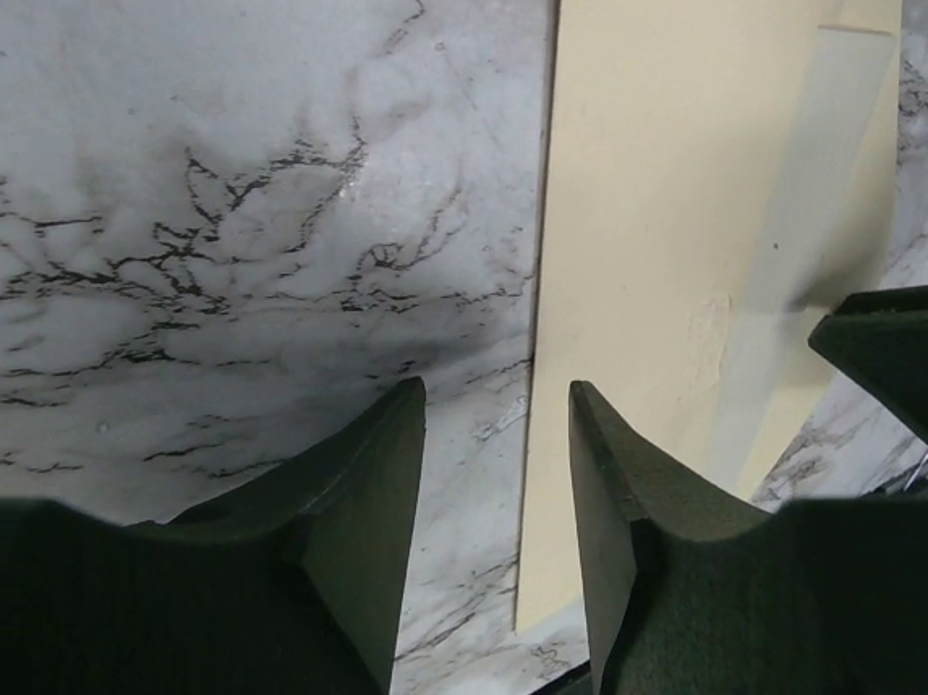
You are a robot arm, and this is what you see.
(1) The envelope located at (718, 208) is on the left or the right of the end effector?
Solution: Right
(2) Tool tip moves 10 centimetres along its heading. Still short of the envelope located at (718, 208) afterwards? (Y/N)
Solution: N
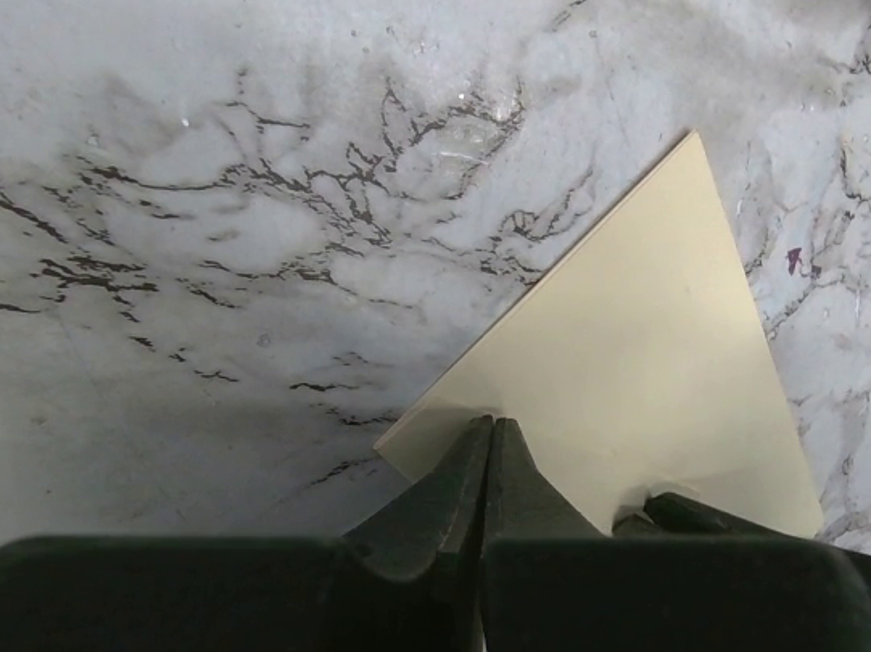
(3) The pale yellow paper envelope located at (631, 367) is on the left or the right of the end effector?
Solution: Right
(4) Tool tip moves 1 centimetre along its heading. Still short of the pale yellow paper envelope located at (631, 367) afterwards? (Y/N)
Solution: Y
